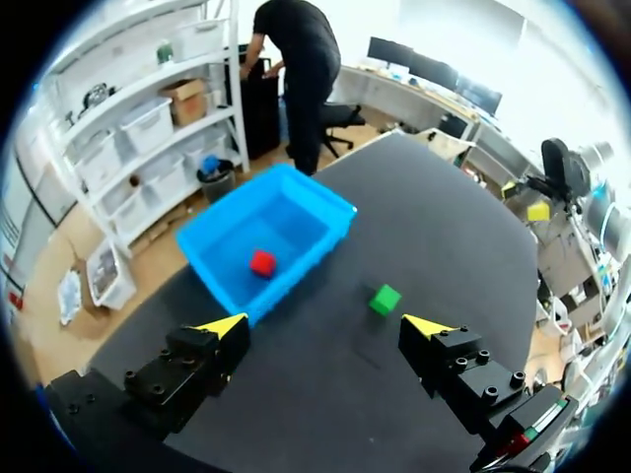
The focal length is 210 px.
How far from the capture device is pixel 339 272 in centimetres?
32.9

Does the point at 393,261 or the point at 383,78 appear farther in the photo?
the point at 383,78

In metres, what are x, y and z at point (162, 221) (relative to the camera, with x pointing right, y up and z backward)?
(-1.123, 0.139, -1.115)

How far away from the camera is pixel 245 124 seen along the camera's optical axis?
132.8 cm

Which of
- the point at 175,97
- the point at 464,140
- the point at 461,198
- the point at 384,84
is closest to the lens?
the point at 461,198

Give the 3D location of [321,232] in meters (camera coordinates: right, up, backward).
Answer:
(-0.005, 0.016, -0.365)

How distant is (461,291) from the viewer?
13.07 inches

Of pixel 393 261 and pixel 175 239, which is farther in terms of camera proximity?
pixel 175 239

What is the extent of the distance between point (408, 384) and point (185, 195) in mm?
1481

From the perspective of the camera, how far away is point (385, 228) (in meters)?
0.395

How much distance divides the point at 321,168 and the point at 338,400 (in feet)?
5.355

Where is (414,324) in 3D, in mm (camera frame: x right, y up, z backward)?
(43, -40, -88)

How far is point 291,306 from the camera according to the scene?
28.9cm

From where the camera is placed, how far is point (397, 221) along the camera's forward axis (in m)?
0.409

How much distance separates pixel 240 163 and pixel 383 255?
1420 mm

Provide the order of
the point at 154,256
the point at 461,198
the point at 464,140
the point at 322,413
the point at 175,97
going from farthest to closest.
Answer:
the point at 464,140 > the point at 154,256 > the point at 175,97 > the point at 461,198 > the point at 322,413

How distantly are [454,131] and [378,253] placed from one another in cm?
215.4

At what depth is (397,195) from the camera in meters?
0.456

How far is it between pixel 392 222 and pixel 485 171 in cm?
288.3

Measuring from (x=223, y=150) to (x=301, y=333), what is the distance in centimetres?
137.4

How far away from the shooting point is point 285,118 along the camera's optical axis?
1639 millimetres

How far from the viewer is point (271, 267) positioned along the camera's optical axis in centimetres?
29.4

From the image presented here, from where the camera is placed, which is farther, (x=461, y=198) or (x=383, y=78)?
(x=383, y=78)
